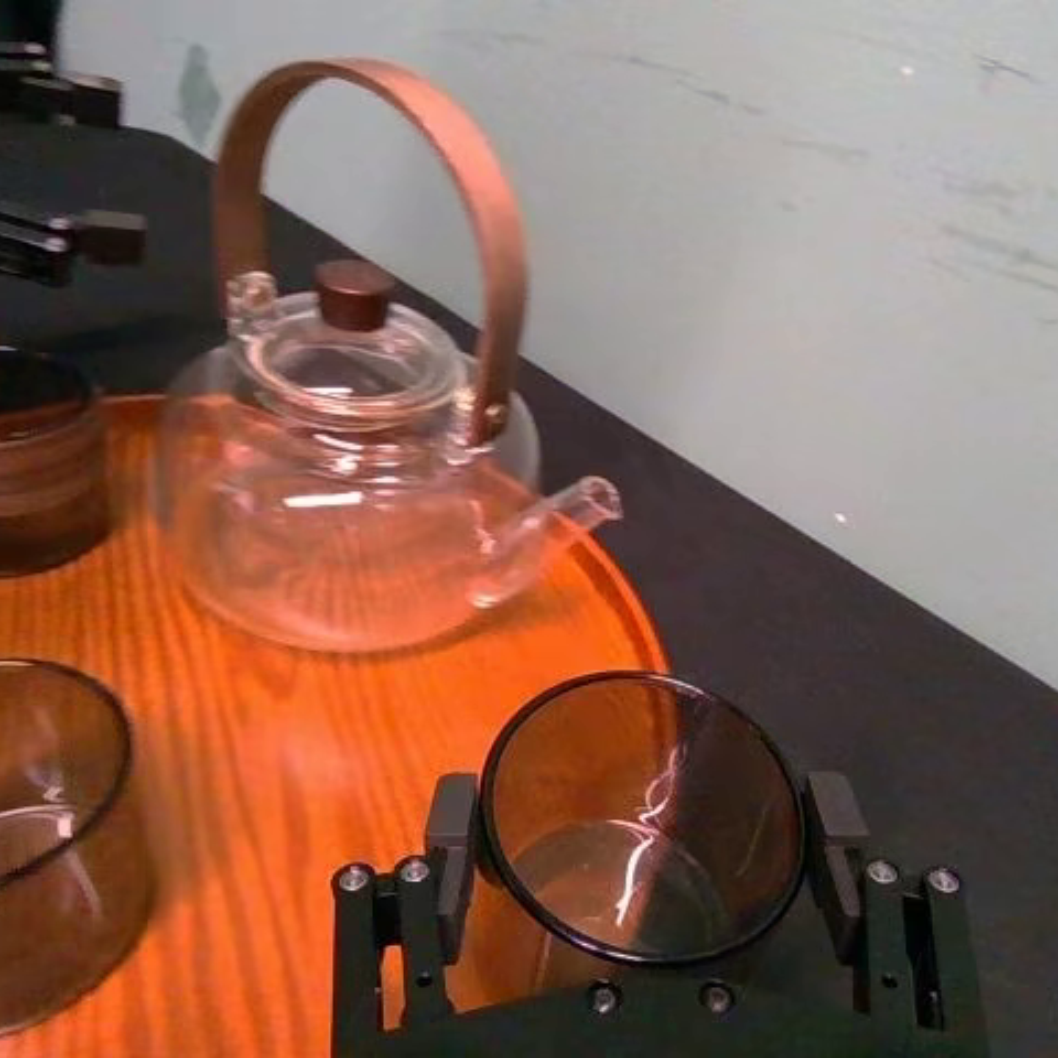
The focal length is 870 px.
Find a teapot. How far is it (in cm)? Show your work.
Location: (349, 505)
Edges: (244, 99), (433, 638)
Size in the image = sqrt((433 - 244)^2 + (638 - 99)^2) = 571 px
Physical size ≈ 18.7 cm
Depth = focal length * physical size / size in the image = 870 * 18.7 / 571 = 28.5 cm
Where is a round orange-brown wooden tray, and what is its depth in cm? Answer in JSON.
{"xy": [289, 765], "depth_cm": 27.4}
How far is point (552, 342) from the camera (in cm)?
54.3
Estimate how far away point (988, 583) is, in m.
0.405
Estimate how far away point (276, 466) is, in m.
0.284
